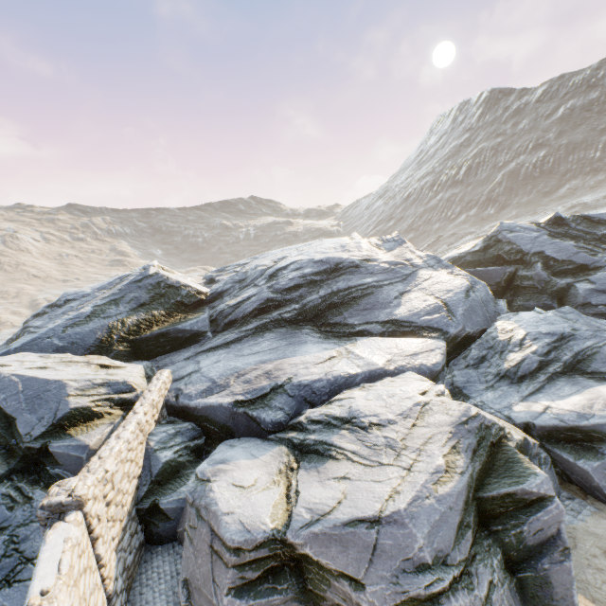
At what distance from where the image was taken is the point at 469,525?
488cm

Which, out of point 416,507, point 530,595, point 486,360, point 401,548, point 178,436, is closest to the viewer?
point 401,548

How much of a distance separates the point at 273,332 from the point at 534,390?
954cm

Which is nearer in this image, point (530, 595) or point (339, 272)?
point (530, 595)

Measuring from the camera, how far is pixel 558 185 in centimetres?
6431

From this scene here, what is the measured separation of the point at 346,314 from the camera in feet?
44.9

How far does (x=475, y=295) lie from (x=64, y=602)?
581 inches

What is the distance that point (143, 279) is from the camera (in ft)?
48.4

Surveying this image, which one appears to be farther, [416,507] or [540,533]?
[540,533]

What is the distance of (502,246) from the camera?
58.7 ft

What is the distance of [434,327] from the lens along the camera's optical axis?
1152 cm

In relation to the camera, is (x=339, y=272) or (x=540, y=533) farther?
(x=339, y=272)

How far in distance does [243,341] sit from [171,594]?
26.5 ft

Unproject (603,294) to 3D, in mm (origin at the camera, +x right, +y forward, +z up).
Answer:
(13077, 13180, 350)

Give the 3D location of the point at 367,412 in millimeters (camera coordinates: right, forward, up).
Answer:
(1523, 7113, -2567)

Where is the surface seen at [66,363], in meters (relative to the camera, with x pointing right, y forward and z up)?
(-7.85, 10.07, -2.00)

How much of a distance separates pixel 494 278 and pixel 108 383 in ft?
62.4

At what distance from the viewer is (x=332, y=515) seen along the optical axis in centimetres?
504

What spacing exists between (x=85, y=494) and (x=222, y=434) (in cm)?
429

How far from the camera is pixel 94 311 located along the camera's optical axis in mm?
12875

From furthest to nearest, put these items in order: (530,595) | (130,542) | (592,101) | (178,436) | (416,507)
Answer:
1. (592,101)
2. (178,436)
3. (130,542)
4. (530,595)
5. (416,507)

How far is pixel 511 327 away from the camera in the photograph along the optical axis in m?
12.4

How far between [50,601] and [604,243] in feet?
76.3
